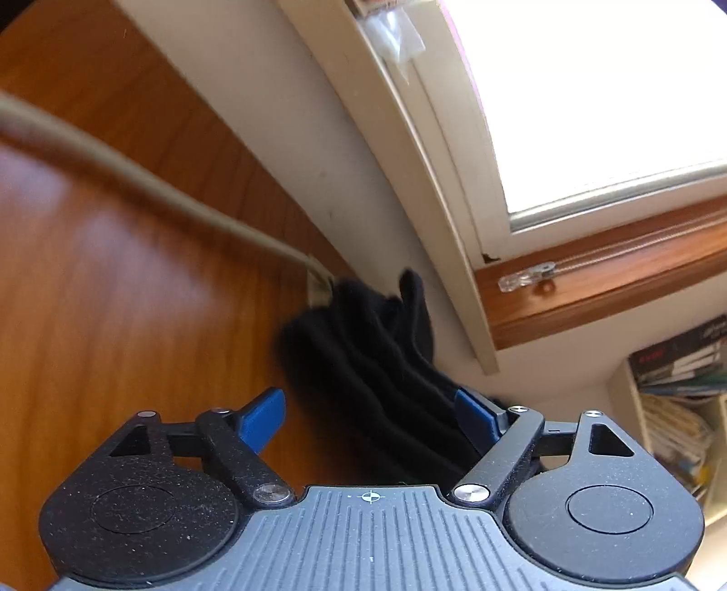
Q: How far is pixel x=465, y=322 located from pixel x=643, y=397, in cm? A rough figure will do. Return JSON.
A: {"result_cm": 67}
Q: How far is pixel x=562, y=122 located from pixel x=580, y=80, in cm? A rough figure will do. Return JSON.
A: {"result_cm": 6}
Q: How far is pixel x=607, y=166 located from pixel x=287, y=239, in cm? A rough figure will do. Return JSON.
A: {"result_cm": 45}
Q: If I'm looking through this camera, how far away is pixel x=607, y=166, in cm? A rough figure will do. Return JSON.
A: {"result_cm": 37}
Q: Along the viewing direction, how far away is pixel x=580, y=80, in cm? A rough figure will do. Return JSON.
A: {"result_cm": 26}
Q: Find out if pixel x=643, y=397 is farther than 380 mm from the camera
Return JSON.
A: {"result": true}
